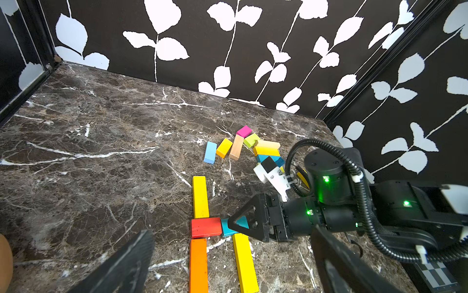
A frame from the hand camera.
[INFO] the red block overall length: 0.060 meters
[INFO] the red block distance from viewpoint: 0.322 meters
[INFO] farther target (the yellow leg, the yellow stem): the yellow stem
